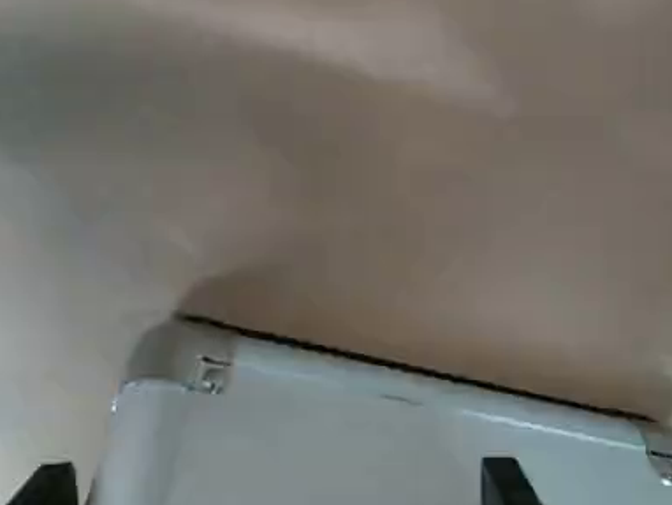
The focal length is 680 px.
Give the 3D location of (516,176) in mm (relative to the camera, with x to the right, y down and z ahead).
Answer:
(38, -16, 145)

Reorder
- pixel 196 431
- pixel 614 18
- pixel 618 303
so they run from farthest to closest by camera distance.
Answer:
pixel 618 303 → pixel 196 431 → pixel 614 18

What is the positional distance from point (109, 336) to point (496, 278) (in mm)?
103

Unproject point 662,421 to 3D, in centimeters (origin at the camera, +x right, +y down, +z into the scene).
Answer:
(9.6, 5.0, 20.3)

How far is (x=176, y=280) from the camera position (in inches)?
6.64

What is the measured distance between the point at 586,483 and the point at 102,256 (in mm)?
130

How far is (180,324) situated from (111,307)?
23 mm

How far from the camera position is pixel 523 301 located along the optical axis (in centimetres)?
17.0

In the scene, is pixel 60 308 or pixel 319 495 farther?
pixel 60 308

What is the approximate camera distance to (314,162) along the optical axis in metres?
0.144

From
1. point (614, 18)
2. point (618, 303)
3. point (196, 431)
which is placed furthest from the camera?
point (618, 303)

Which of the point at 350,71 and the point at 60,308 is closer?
the point at 350,71

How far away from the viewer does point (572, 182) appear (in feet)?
0.477

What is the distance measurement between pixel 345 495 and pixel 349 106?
3.22 inches

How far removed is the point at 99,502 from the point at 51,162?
7.1 cm

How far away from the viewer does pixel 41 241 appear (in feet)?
0.528

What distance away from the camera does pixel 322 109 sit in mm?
135

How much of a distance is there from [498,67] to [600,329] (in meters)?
0.082

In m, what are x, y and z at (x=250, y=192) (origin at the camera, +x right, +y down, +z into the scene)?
(-0.019, -0.013, 0.150)

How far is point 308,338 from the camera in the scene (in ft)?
0.596

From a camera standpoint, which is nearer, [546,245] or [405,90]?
[405,90]

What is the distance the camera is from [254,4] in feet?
0.395

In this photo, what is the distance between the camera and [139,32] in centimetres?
12.5
